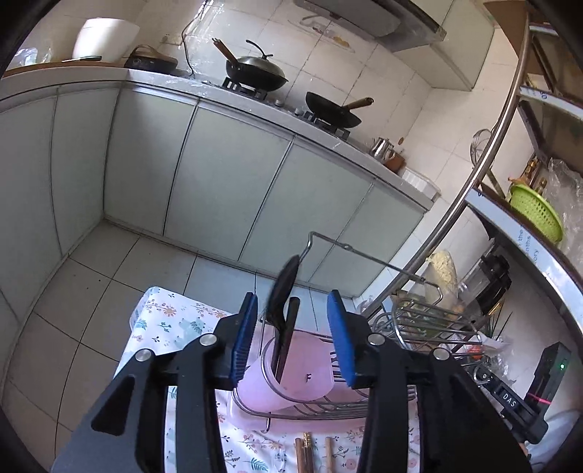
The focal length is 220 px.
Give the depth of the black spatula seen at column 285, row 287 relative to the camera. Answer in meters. About 0.135 m.
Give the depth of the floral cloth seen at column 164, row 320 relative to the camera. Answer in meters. About 0.272 m.
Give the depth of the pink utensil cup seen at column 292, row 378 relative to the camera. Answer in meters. About 0.146 m.
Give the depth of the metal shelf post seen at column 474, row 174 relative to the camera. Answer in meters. About 0.428 m.
